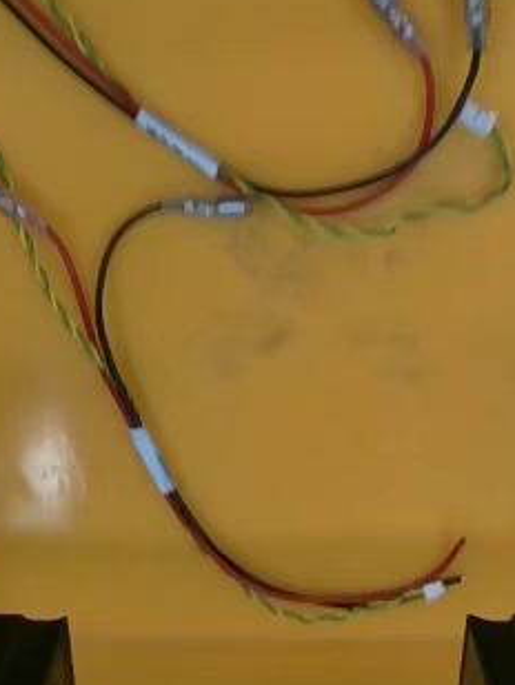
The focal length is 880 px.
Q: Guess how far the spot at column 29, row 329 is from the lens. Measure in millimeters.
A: 240 mm
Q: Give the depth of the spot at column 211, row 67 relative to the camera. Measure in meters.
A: 0.202 m
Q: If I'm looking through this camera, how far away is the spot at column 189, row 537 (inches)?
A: 10.7 in
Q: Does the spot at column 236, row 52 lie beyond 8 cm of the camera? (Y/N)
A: Y
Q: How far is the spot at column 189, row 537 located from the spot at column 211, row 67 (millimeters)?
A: 142 mm
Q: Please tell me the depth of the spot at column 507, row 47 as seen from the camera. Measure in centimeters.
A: 19.5 cm
